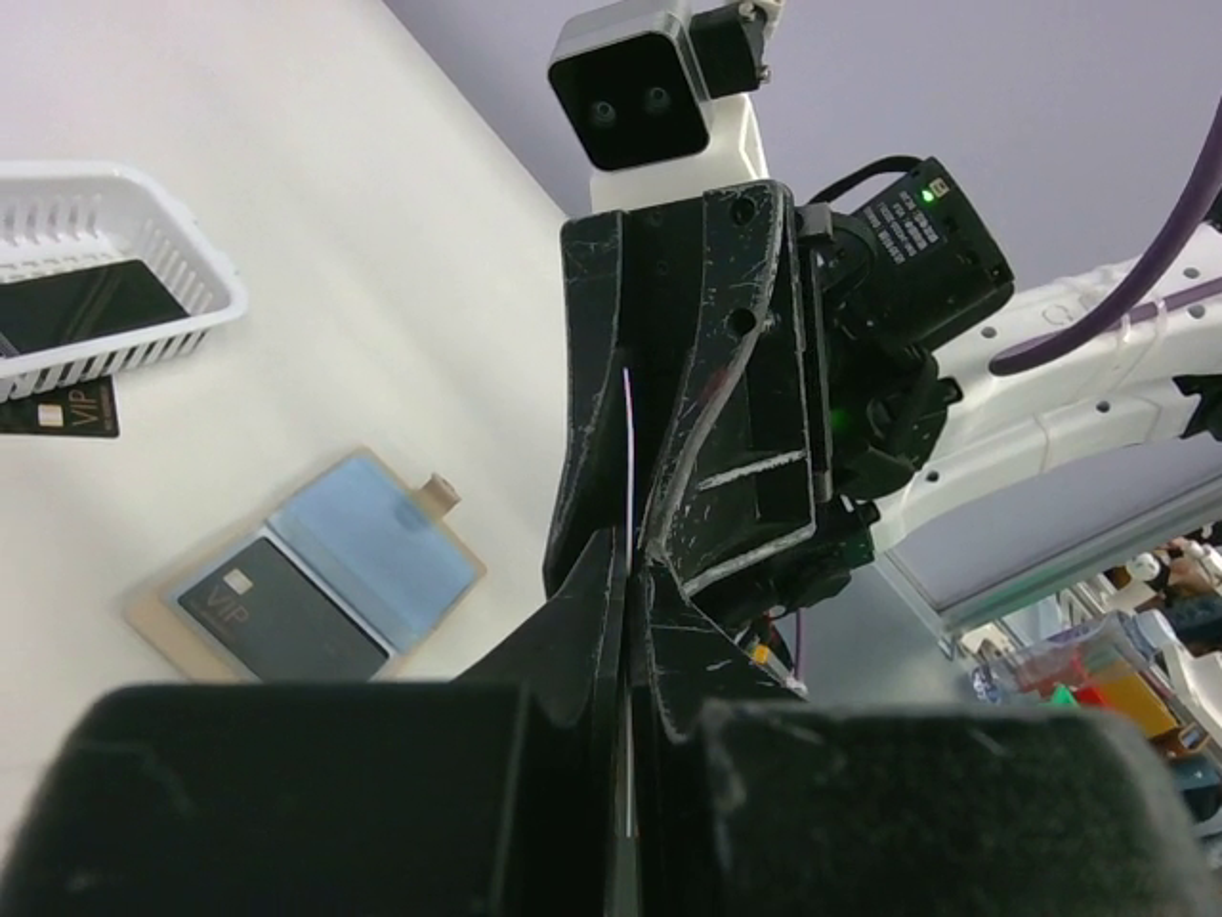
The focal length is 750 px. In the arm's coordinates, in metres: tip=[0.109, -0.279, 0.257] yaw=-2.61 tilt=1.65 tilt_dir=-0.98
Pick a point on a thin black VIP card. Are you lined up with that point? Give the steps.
Thin black VIP card: pixel (256, 602)
Where the gripper would land if lowered vertically: (235, 860)
Gap right in the image ≈ -0.030 m, ignoring height (the point only appears right of the landing spot because of the viewpoint)
Gap up in the image ≈ 0.101 m
Image right, in the arm's axes = (cos(yaw), sin(yaw)) = (cos(-2.61), sin(-2.61)) = (-0.862, -0.507)
Image up, in the arm's axes = (-sin(yaw), cos(yaw)) = (0.507, -0.862)
Move = gap right × image right + gap up × image up = -0.030 × (-0.862, -0.507) + 0.101 × (0.507, -0.862) = (0.077, -0.072) m
Goal = tip + move = (0.109, -0.279) + (0.077, -0.072) = (0.186, -0.351) m
Length of the move = √(0.077² + (-0.072)²) = 0.105 m
Lined up (within 0.02 m)? 0.105 ≥ 0.02, so no
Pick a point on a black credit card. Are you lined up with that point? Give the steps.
Black credit card: pixel (73, 306)
Where the gripper would land if lowered vertically: (235, 860)
Gap right in the image ≈ -0.162 m
Gap up in the image ≈ 0.211 m
Image right, in the arm's axes = (cos(yaw), sin(yaw)) = (cos(-2.61), sin(-2.61)) = (-0.862, -0.507)
Image up, in the arm's axes = (-sin(yaw), cos(yaw)) = (0.507, -0.862)
Move = gap right × image right + gap up × image up = -0.162 × (-0.862, -0.507) + 0.211 × (0.507, -0.862) = (0.247, -0.100) m
Goal = tip + move = (0.109, -0.279) + (0.247, -0.100) = (0.356, -0.379) m
Length of the move = √(0.247² + (-0.100)²) = 0.266 m
Lined up (within 0.02 m)? 0.266 ≥ 0.02, so no
